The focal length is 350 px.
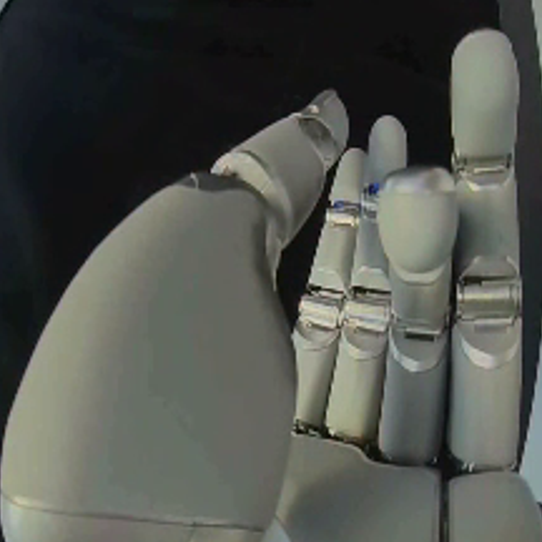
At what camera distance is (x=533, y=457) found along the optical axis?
18.1 centimetres

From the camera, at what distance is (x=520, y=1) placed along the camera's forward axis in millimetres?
279

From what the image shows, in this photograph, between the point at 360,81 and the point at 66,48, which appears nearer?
the point at 360,81

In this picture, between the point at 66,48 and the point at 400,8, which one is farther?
the point at 66,48

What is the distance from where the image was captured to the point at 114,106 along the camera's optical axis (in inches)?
27.72

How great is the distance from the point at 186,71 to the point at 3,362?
26.37 inches

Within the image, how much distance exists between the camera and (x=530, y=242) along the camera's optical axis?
0.241m

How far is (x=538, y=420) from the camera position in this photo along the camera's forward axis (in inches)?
7.31

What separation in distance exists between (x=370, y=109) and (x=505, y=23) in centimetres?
30.5

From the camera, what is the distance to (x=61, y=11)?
84.6 centimetres

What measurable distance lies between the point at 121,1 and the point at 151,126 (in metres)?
0.419

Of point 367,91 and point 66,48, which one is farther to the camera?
point 66,48

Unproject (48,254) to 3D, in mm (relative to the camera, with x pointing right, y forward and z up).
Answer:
(-481, 651, 21)

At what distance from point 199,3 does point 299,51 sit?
11.70 inches

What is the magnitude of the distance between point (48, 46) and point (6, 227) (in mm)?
478

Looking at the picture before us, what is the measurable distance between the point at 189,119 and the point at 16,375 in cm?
58.0

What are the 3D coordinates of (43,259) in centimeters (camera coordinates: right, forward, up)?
(-49.5, 65.1, 1.2)

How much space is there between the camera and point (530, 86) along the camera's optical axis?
0.260m

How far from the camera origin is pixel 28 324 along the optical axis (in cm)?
62.7

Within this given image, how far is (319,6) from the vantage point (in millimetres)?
672

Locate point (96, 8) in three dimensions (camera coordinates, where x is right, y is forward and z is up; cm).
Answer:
(-51.3, 80.7, 61.0)
